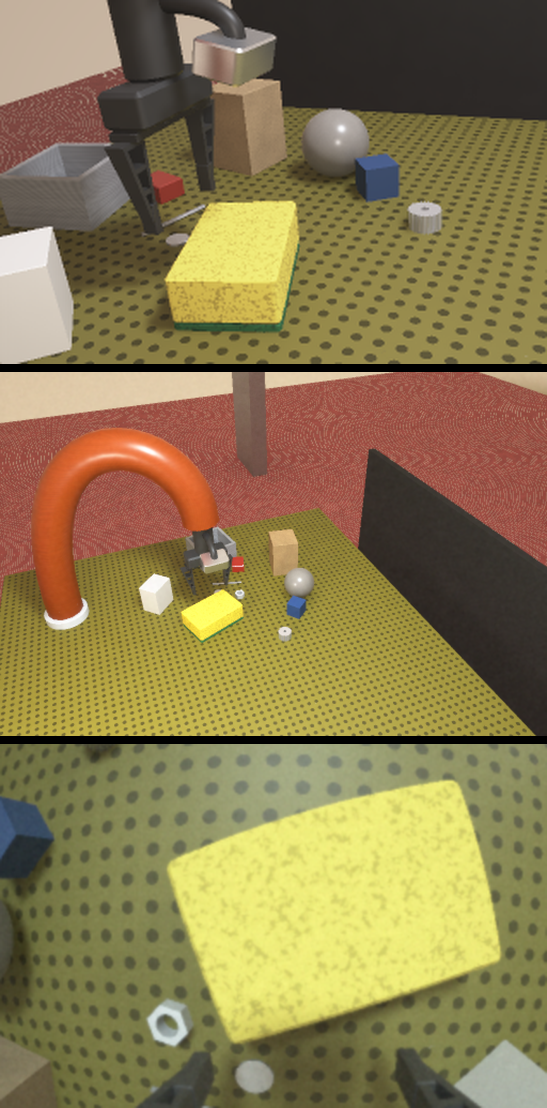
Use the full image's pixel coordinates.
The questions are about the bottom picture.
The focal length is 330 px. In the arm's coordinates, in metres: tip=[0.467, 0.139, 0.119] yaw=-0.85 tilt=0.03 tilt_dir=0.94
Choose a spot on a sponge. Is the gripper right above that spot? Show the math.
Sponge: at (337, 909)
Where the gripper would land: (304, 1019)
Gap right in the picture ~ 0.012 m
Gap up in the picture ~ 0.055 m
Picture right, in the arm's axes = (cos(yaw), sin(yaw)) = (cos(-0.85), sin(-0.85)) = (0.660, -0.751)
Picture up, in the arm's axes = (-sin(yaw), cos(yaw)) = (0.751, 0.660)
Move = gap right * picture right + gap up * picture up = 0.012 * (0.660, -0.751) + 0.055 * (0.751, 0.660) = (0.049, 0.027) m
New position = tip + move = (0.467, 0.139) + (0.049, 0.027) = (0.516, 0.166) m
Length of the move = sqrt(0.049**2 + 0.027**2) = 0.056 m
Lined up (within 0.02 m)? 0.056 >= 0.02, so no
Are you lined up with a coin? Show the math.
Coin: at (255, 1075)
Where the gripper would land: (304, 1019)
Gap right in the picture ~ -0.026 m
Gap up in the picture ~ -0.031 m
Picture right, in the arm's axes = (cos(yaw), sin(yaw)) = (cos(-0.85), sin(-0.85)) = (0.660, -0.751)
Picture up, in the arm's axes = (-sin(yaw), cos(yaw)) = (0.751, 0.660)
Move = gap right * picture right + gap up * picture up = -0.026 * (0.660, -0.751) + (-0.031) * (0.751, 0.660) = (-0.040, -0.001) m
New position = tip + move = (0.467, 0.139) + (-0.040, -0.001) = (0.427, 0.138) m
Length of the move = sqrt((-0.040)**2 + (-0.001)**2) = 0.040 m
Lined up (within 0.02 m)? 0.040 >= 0.02, so no
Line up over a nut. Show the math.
Nut: at (164, 1028)
Where the gripper would land: (304, 1019)
Gap right in the picture ~ -0.073 m
Gap up in the picture ~ -0.004 m
Picture right, in the arm's axes = (cos(yaw), sin(yaw)) = (cos(-0.85), sin(-0.85)) = (0.660, -0.751)
Picture up, in the arm's axes = (-sin(yaw), cos(yaw)) = (0.751, 0.660)
Move = gap right * picture right + gap up * picture up = -0.073 * (0.660, -0.751) + (-0.004) * (0.751, 0.660) = (-0.051, 0.052) m
New position = tip + move = (0.467, 0.139) + (-0.051, 0.052) = (0.416, 0.191) m
Length of the move = sqrt((-0.051)**2 + 0.052**2) = 0.073 m
Lined up to begin with (within 0.02 m)? 0.073 >= 0.02, so no
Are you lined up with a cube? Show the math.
Cube: at (11, 838)
Where the gripper would land: (304, 1019)
Gap right in the picture ~ -0.142 m
Gap up in the picture ~ 0.102 m
Picture right, in the arm's axes = (cos(yaw), sin(yaw)) = (cos(-0.85), sin(-0.85)) = (0.660, -0.751)
Picture up, in the arm's axes = (-sin(yaw), cos(yaw)) = (0.751, 0.660)
Move = gap right * picture right + gap up * picture up = -0.142 * (0.660, -0.751) + 0.102 * (0.751, 0.660) = (-0.017, 0.174) m
New position = tip + move = (0.467, 0.139) + (-0.017, 0.174) = (0.450, 0.313) m
Length of the move = sqrt((-0.017)**2 + 0.174**2) = 0.175 m
Lined up (within 0.02 m)? 0.175 >= 0.02, so no
